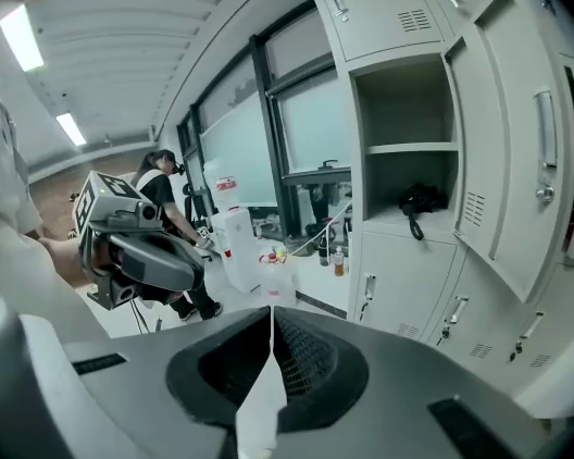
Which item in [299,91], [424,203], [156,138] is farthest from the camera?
[156,138]

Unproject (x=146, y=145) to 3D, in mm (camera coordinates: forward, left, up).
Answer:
(2800, 3239, 1988)

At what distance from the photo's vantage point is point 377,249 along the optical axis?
0.46m

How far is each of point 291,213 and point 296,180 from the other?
353 mm

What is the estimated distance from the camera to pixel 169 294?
165mm

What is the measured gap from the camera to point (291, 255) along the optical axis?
4.876ft

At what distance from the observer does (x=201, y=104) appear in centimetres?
209.3

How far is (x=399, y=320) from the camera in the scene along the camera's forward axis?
46.3 centimetres

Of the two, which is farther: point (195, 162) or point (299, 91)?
point (195, 162)

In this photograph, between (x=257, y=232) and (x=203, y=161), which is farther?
(x=203, y=161)

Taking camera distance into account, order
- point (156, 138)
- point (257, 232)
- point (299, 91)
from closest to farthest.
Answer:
1. point (299, 91)
2. point (257, 232)
3. point (156, 138)

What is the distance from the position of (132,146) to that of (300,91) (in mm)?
3934

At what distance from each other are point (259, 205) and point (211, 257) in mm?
1277

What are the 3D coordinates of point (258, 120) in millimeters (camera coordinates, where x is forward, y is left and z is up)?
(1463, 277, 1106)

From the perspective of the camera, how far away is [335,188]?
1.24m

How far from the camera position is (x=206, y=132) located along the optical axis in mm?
2138

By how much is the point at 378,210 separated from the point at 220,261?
2.29 m

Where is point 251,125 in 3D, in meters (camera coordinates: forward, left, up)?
(1.544, 0.360, 1.102)

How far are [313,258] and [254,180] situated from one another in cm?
108.0

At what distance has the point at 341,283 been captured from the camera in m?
1.14

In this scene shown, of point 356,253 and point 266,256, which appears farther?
point 266,256

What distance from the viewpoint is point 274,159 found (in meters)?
1.42

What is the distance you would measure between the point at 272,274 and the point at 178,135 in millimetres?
3485
